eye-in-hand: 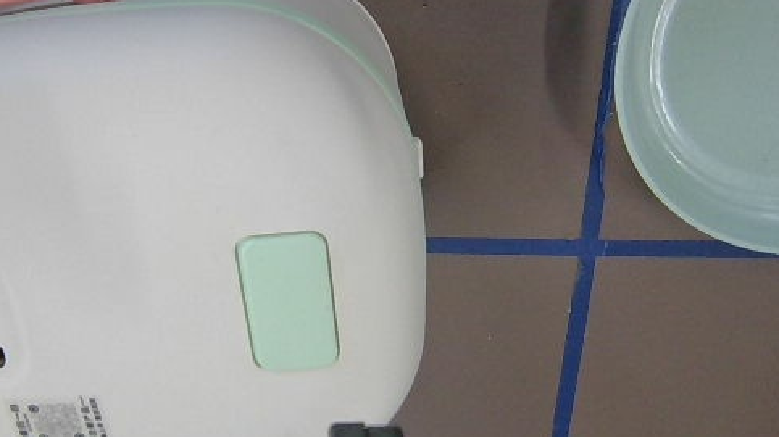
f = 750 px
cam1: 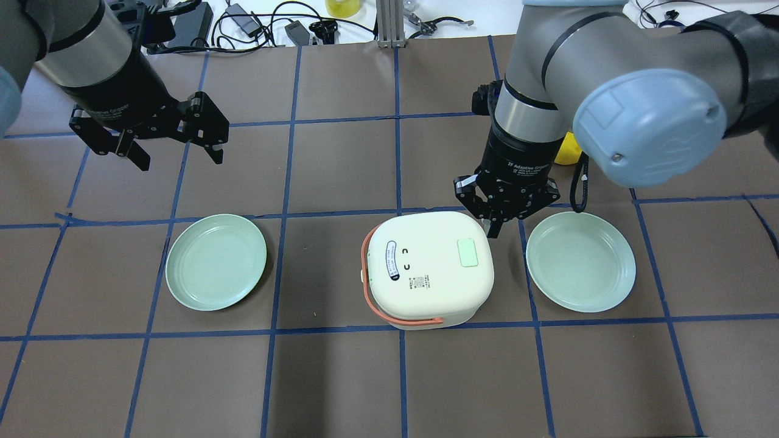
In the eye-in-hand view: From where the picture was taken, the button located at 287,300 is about 21 centimeters away.
